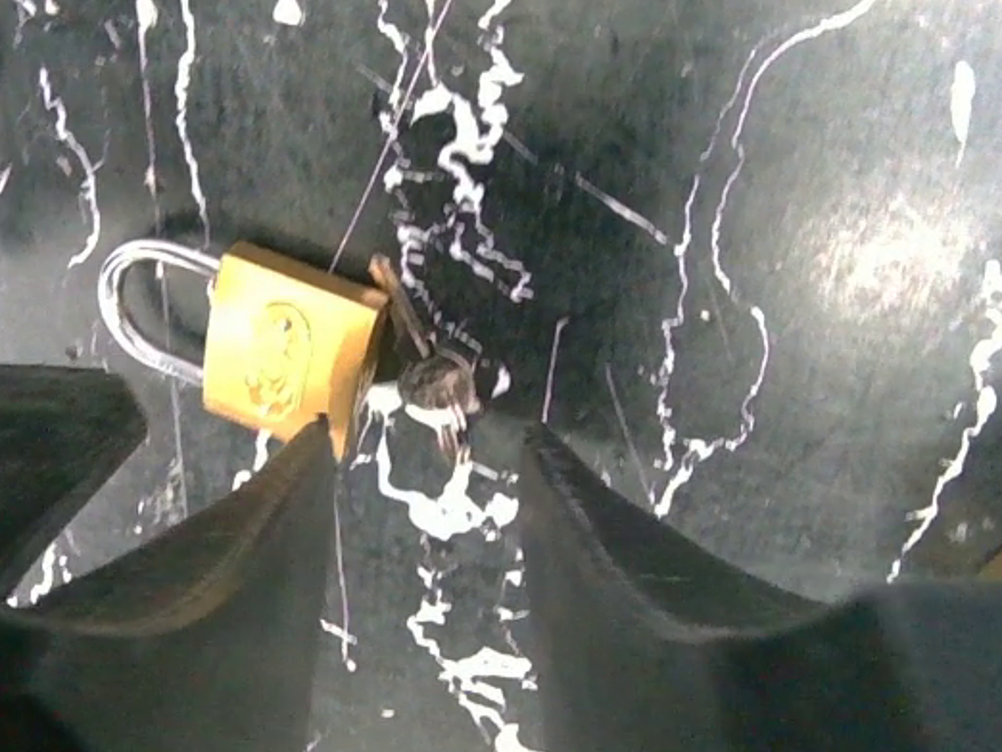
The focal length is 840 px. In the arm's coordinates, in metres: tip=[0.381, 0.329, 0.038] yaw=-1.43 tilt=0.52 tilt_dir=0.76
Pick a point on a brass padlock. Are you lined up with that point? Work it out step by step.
Brass padlock: at (294, 321)
Spot straight below the gripper: (439, 416)
Gap right in the image ≈ -0.027 m
Gap up in the image ≈ 0.018 m
Image right, in the arm's axes = (cos(yaw), sin(yaw)) = (cos(-1.43), sin(-1.43)) = (0.140, -0.990)
Image up, in the arm's axes = (-sin(yaw), cos(yaw)) = (0.990, 0.140)
Move = gap right * image right + gap up * image up = -0.027 * (0.140, -0.990) + 0.018 * (0.990, 0.140) = (0.014, 0.029) m
Goal = tip + move = (0.381, 0.329) + (0.014, 0.029) = (0.395, 0.358) m
Length of the move = sqrt(0.014^2 + 0.029^2) = 0.032 m
Lined up (within 0.02 m)? 0.032 >= 0.02, so no
